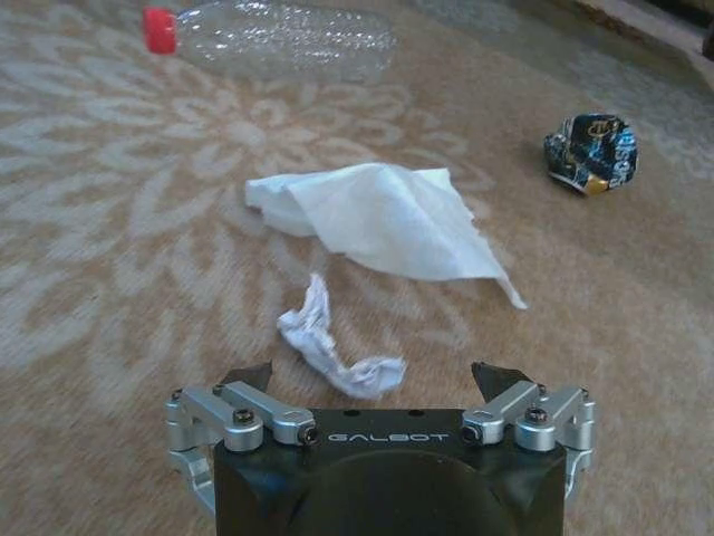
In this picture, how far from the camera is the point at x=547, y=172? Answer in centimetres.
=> It's about 46.3 centimetres away.
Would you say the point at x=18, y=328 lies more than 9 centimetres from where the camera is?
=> yep
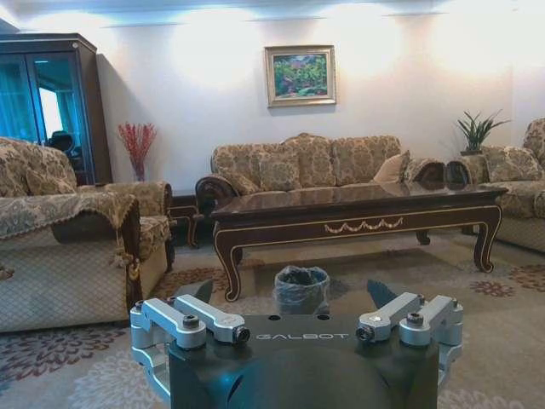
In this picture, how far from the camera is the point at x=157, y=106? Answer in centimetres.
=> It's about 371.7 centimetres away.
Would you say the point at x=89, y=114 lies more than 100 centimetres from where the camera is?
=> yep
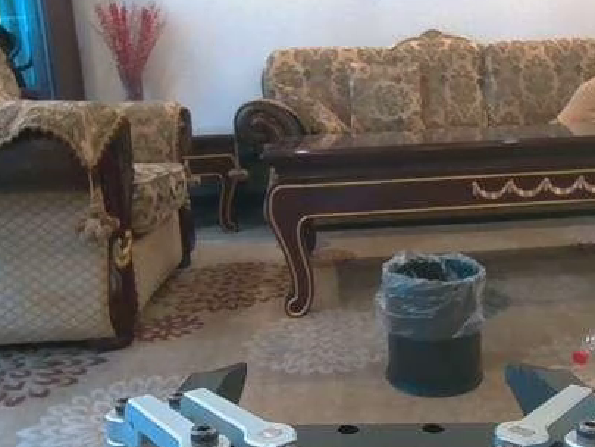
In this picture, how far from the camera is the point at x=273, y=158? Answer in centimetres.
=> It's about 163.8 centimetres away.
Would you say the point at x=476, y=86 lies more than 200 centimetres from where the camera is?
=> yep
